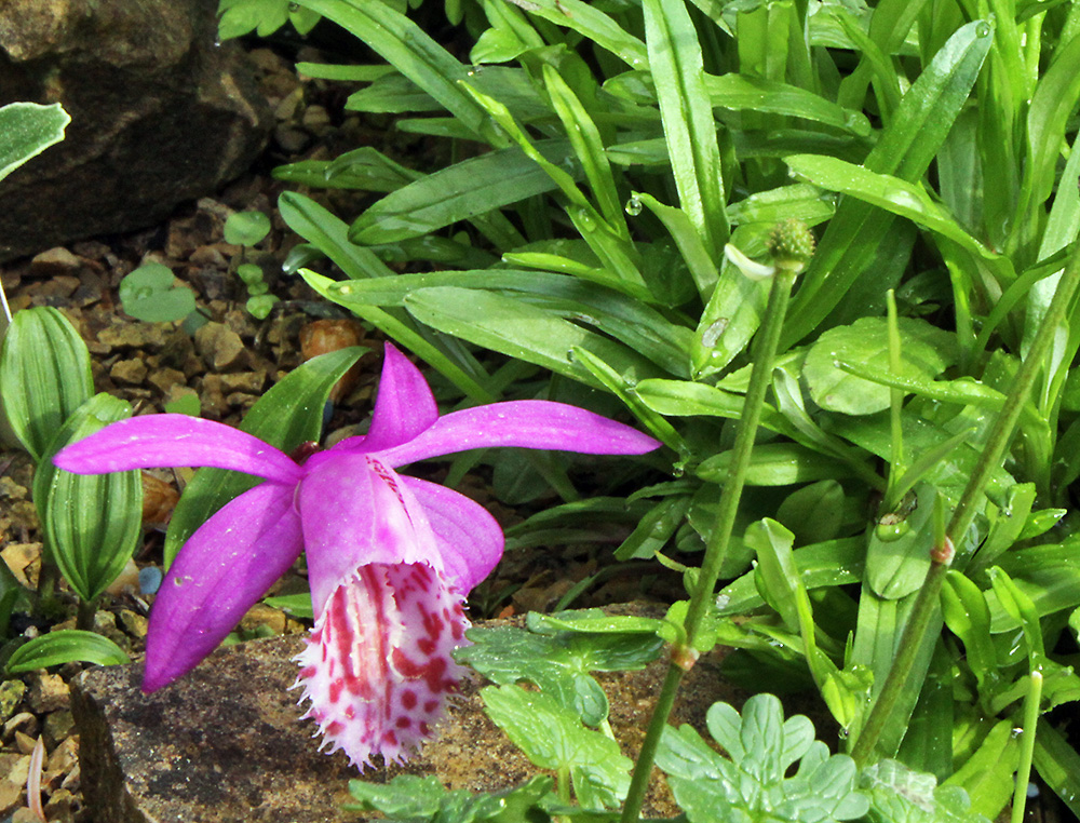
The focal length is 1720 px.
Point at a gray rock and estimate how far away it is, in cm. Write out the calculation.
Pixel: (278, 754)
Endpoints: (83, 749), (731, 695)
Size in pixels = √((731 - 83)² + (749 - 695)²) = 650 px
Physical size ≈ 9.6 cm
Distance from the camera = focal length × physical size / size in pixels = 1720 × 9.6 / 650 = 25.4 cm
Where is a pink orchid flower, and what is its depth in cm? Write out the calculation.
Pixel: (347, 547)
Endpoints: (161, 590), (658, 443)
Size in pixels = √((658 - 161)² + (590 - 443)²) = 518 px
Physical size ≈ 7.2 cm
Distance from the camera = focal length × physical size / size in pixels = 1720 × 7.2 / 518 = 23.9 cm
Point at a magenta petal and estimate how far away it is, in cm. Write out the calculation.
Pixel: (524, 432)
Endpoints: (379, 456), (658, 441)
Size in pixels = √((658 - 379)² + (456 - 441)²) = 279 px
Physical size ≈ 4.0 cm
Distance from the camera = focal length × physical size / size in pixels = 1720 × 4.0 / 279 = 24.7 cm
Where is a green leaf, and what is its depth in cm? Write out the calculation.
Pixel: (545, 297)
Endpoints: (328, 284), (688, 329)
Size in pixels = √((688 - 328)² + (329 - 284)²) = 363 px
Physical size ≈ 6.1 cm
Distance from the camera = focal length × physical size / size in pixels = 1720 × 6.1 / 363 = 28.9 cm
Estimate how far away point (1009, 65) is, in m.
0.28
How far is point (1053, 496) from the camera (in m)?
0.28
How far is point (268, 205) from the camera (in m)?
0.39
